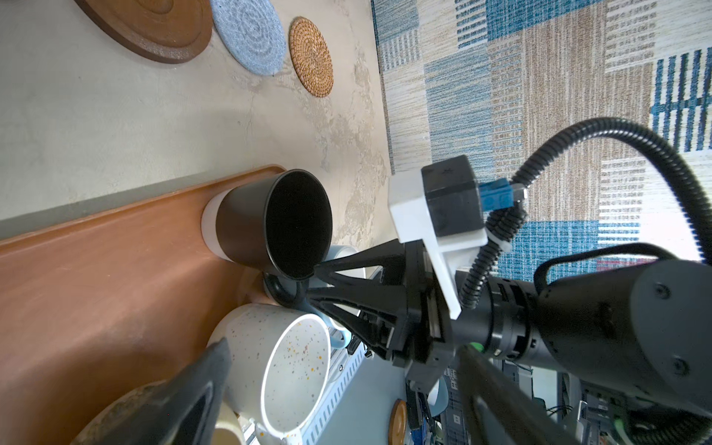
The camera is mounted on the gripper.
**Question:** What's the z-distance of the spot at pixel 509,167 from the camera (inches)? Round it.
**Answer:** 24in

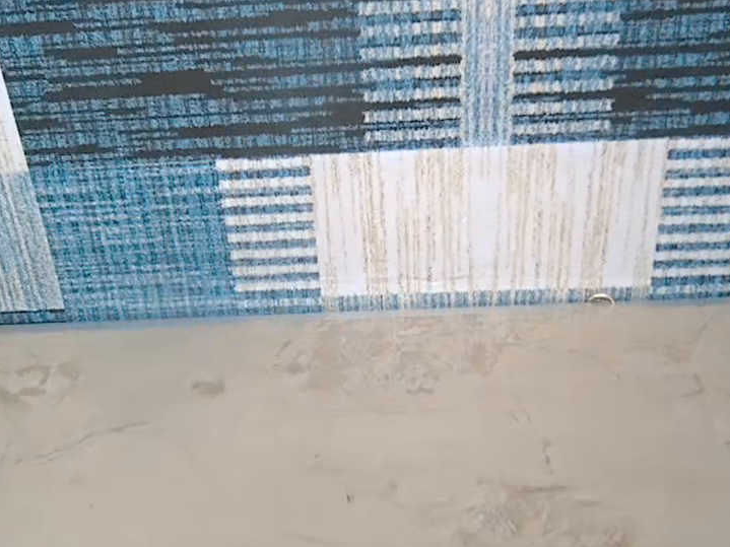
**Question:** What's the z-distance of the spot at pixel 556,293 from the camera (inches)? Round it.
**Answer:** 21in

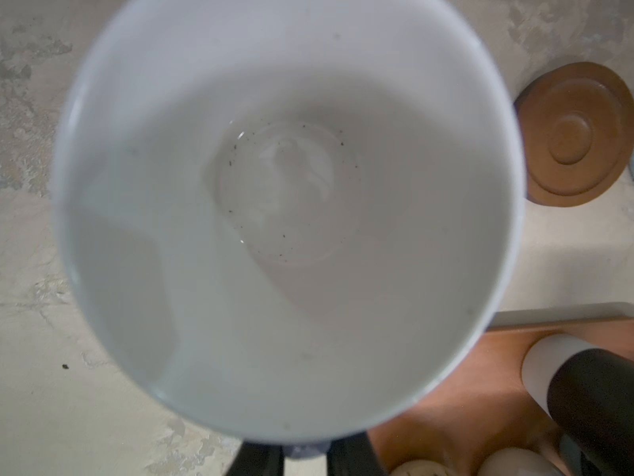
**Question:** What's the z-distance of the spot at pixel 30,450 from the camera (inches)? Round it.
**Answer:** 10in

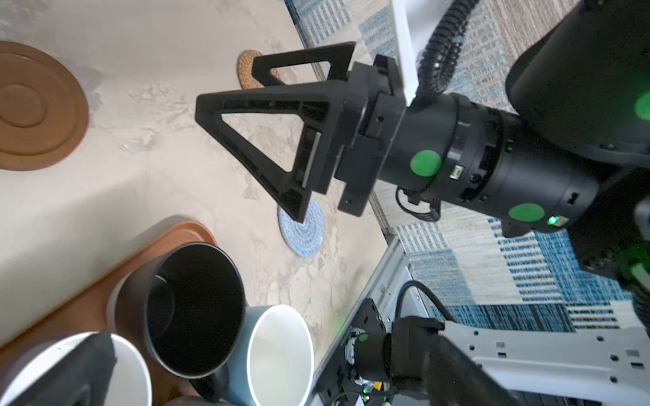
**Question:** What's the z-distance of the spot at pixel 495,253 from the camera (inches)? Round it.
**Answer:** 28in

